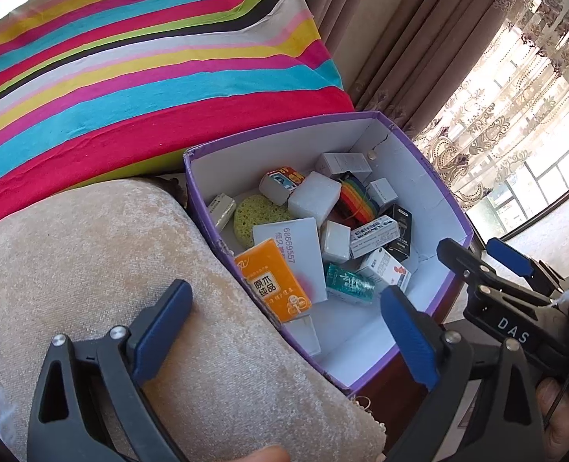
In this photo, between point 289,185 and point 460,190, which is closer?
point 289,185

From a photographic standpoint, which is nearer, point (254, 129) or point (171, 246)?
point (171, 246)

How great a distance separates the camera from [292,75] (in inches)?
12.13

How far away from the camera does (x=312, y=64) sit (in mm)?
337

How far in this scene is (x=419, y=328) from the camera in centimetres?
7.4

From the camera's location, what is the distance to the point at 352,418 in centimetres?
9.2

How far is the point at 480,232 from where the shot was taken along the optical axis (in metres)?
1.000

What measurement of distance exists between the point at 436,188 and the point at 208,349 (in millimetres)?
353

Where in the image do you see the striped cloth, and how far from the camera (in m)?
[127, 69], 0.221 m

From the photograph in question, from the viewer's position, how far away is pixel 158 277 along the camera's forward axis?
0.103m

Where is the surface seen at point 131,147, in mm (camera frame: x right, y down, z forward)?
(-137, -72, 176)

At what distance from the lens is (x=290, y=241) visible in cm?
24.0

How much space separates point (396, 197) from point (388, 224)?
8.2 centimetres

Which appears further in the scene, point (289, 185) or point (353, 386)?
point (289, 185)

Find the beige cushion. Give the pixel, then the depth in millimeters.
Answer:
(88, 253), 90 millimeters

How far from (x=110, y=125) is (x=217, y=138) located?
0.117 meters

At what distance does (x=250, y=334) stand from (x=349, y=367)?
0.136 m

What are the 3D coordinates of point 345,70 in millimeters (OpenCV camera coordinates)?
(232, -607, 756)

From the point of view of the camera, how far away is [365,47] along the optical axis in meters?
0.670
